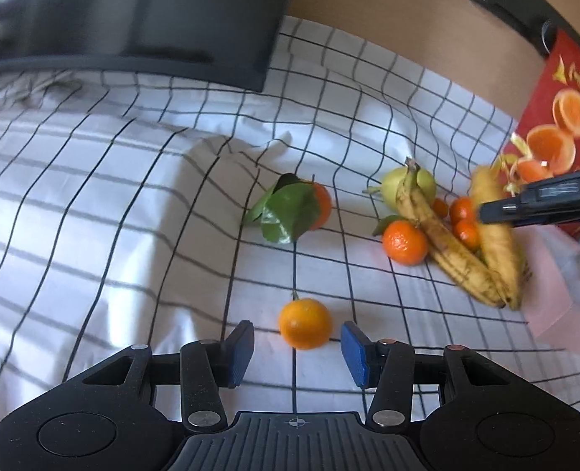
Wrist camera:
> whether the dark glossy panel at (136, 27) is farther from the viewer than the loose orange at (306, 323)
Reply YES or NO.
YES
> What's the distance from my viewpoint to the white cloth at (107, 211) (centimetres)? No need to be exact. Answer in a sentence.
From the lens, the white cloth at (107, 211) is about 19 centimetres away.
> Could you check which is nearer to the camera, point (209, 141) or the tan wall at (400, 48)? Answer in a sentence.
Weighing point (209, 141) against the tan wall at (400, 48) for camera distance, the nearer is point (209, 141).
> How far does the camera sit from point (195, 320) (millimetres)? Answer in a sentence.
Seen from the camera, point (195, 320) lies at a depth of 180 millimetres.
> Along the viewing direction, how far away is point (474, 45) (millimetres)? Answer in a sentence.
The camera sees point (474, 45) at a depth of 334 millimetres.
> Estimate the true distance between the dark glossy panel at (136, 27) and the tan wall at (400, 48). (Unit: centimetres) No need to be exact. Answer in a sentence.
The distance separating the dark glossy panel at (136, 27) and the tan wall at (400, 48) is roughly 33 centimetres.
